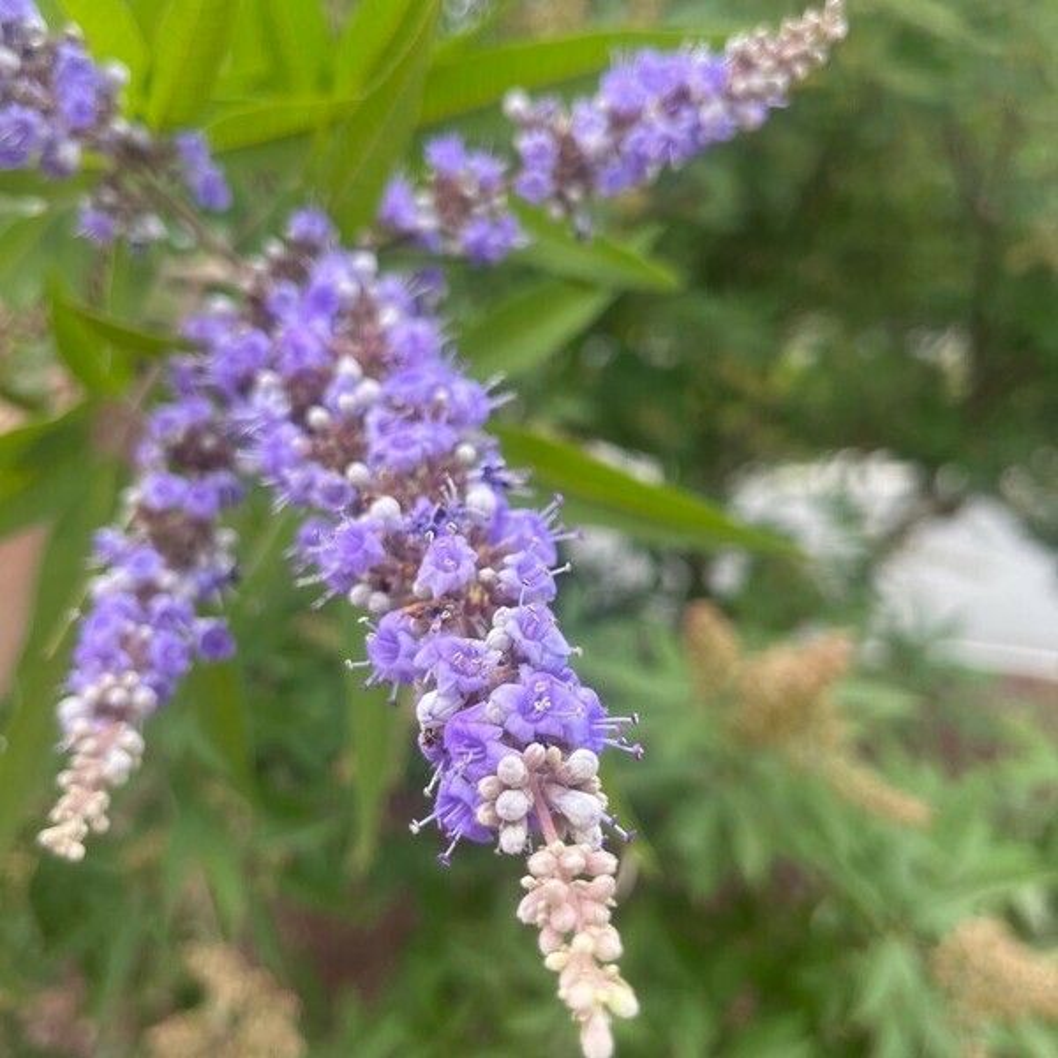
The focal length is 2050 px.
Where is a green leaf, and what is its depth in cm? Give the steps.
Location: (630, 496)
Edge pixels: (492, 429), (792, 552)
Span in pixels = sqrt((792 - 492)^2 + (552 - 429)^2) = 324 px
Real span ≈ 5.4 cm
Distance = focal length * real span / span in pixels = 2050 * 5.4 / 324 = 34.2 cm
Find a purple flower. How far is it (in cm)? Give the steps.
Location: (549, 713)
Edge pixels: (489, 697), (603, 727)
Span in pixels = sqrt((603 - 489)^2 + (727 - 697)^2) = 118 px
Real span ≈ 1.3 cm
Distance = focal length * real span / span in pixels = 2050 * 1.3 / 118 = 22.6 cm
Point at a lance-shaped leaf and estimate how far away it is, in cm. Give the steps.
Location: (529, 66)
Edge pixels: (427, 94), (716, 34)
Span in pixels = sqrt((716 - 427)^2 + (94 - 34)^2) = 295 px
Real span ≈ 4.8 cm
Distance = focal length * real span / span in pixels = 2050 * 4.8 / 295 = 33.4 cm
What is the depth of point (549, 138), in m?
0.312
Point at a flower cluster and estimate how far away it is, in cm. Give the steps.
Location: (409, 514)
Edge pixels: (277, 244), (579, 836)
Span in pixels = sqrt((579 - 277)^2 + (836 - 244)^2) = 665 px
Real span ≈ 8.3 cm
Distance = focal length * real span / span in pixels = 2050 * 8.3 / 665 = 25.6 cm
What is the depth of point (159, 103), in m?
0.301
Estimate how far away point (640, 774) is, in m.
0.418
